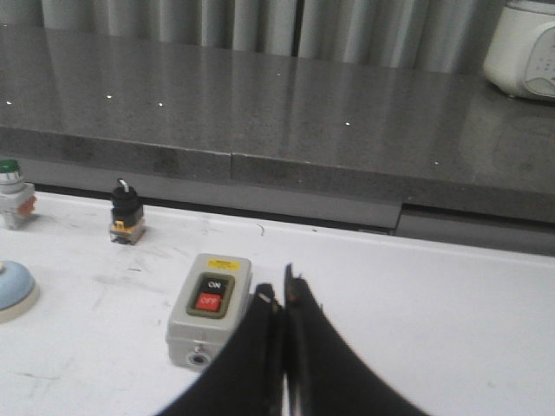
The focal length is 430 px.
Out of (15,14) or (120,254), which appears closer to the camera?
(120,254)

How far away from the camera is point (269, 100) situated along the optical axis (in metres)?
0.738

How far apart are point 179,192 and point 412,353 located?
0.350 meters

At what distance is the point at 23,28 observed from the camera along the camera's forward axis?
3.544 ft

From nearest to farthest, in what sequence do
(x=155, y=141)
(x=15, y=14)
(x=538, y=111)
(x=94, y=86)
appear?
(x=155, y=141) → (x=94, y=86) → (x=538, y=111) → (x=15, y=14)

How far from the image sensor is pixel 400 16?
1.022 meters

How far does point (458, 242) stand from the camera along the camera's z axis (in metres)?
0.570

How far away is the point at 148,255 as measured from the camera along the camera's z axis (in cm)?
49.4

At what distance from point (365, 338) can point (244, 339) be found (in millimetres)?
361

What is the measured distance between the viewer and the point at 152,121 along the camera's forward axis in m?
0.600

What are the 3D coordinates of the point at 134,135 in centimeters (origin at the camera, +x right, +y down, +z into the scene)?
(-18.0, -8.0, 55.3)

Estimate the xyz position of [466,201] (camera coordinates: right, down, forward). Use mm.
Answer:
(233, 4, 523)

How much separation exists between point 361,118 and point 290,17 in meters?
0.475

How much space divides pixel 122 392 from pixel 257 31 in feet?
3.114

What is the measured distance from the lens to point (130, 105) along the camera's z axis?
0.654 metres

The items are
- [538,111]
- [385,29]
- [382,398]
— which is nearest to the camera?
[382,398]

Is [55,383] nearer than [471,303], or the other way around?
[55,383]

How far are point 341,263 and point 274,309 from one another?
428mm

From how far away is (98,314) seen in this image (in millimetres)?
411

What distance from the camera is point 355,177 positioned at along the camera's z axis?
526mm

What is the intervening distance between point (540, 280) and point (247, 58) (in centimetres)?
75.8

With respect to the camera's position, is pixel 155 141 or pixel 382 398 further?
pixel 155 141

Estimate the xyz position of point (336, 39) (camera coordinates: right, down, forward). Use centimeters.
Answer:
(15.5, -39.6, 107.2)
